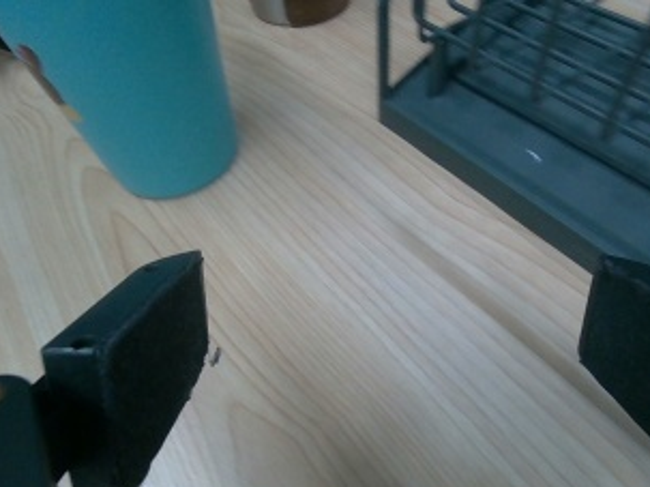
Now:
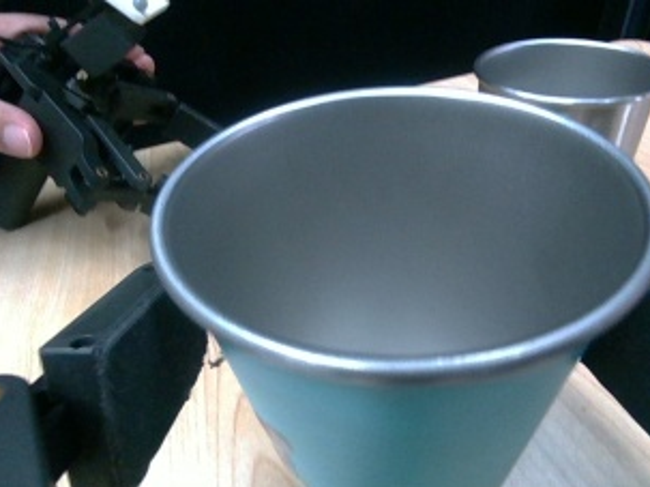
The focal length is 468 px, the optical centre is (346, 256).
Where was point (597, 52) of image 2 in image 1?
out of view
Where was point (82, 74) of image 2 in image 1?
out of view
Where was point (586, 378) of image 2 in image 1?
[318, 85]
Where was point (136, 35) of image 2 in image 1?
out of view
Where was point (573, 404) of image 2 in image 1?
[307, 100]
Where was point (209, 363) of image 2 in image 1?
[41, 129]
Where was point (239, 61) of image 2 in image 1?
out of view
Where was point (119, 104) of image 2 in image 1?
out of view
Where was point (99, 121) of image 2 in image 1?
out of view
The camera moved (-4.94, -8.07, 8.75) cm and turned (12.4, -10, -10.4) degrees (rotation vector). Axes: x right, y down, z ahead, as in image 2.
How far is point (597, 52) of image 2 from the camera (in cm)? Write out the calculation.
In image 1: out of view, so can't triangulate
Depth by eye ≈ 21.9 cm
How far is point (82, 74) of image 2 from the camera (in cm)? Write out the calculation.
In image 1: out of view, so can't triangulate
Depth by eye ≈ 23.1 cm
